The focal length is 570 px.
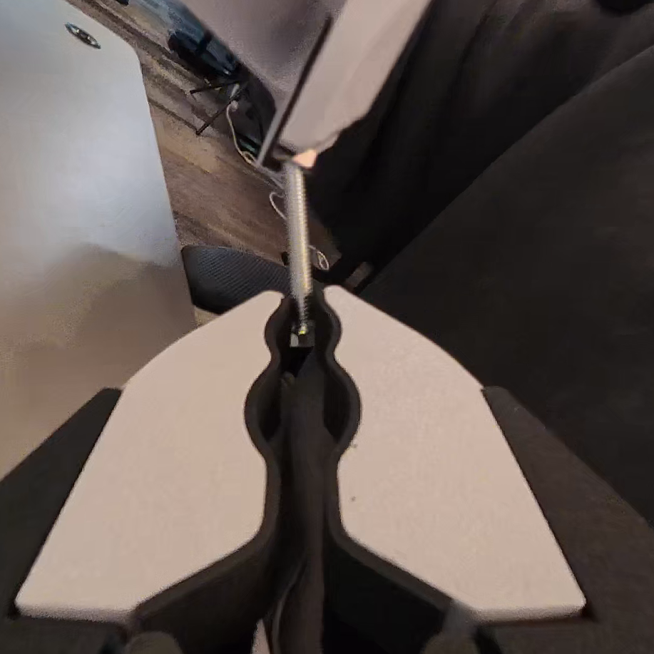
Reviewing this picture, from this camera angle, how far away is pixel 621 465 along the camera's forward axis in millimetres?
272

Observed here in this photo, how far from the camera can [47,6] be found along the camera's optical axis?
556 mm

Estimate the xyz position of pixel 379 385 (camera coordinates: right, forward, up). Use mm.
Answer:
(9, 96, -10)

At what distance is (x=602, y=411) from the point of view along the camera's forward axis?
28.6 cm

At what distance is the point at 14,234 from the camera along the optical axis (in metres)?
0.290

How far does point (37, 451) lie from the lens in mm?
81

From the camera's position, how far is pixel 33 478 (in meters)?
0.077

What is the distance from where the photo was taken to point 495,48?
1.239 ft

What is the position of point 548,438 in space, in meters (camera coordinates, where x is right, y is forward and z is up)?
(0.033, 0.086, -0.017)

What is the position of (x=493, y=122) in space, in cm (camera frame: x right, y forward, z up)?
(11.0, 38.6, 13.4)

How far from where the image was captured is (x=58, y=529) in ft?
0.228

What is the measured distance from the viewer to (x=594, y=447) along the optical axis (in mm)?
282
